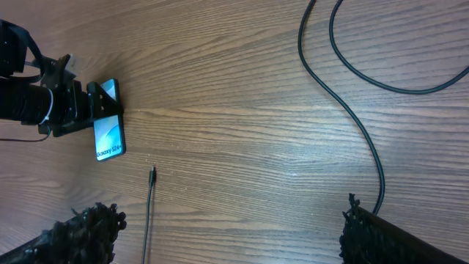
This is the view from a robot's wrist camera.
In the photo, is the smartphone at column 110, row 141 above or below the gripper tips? above
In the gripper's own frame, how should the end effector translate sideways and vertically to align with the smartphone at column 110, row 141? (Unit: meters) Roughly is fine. left 0.24, down 0.14
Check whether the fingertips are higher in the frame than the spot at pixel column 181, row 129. no
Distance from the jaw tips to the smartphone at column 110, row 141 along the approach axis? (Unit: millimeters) 337
